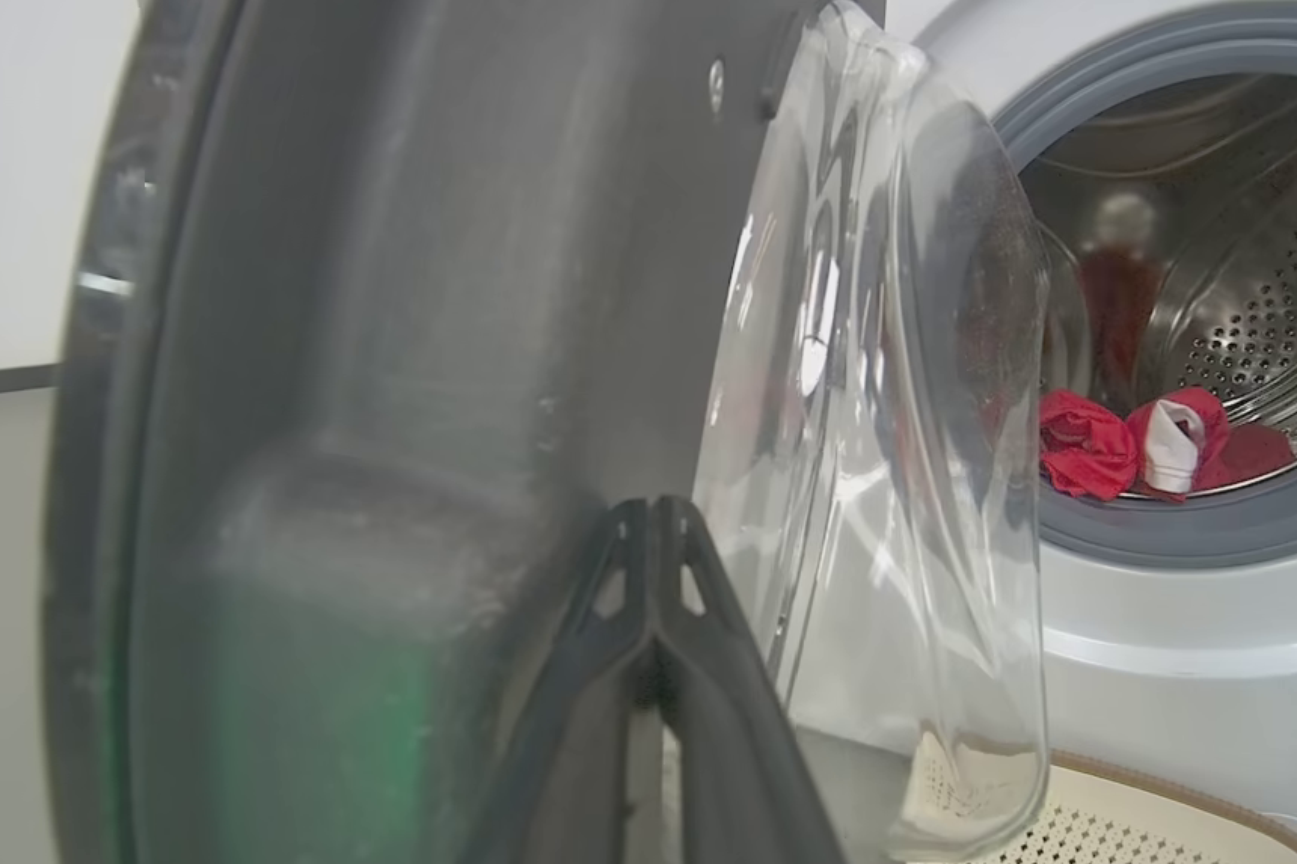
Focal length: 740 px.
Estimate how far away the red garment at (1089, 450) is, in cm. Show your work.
True span: about 7.5 cm
Endpoints: (1089, 400), (1089, 495)
Span in pixels = 495 - 400 = 95 px
Distance from the camera = focal length * true span / span in pixels = 740 * 7.5 / 95 = 58.4 cm
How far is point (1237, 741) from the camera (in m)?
0.527
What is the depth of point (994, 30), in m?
0.421
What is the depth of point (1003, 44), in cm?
42.2
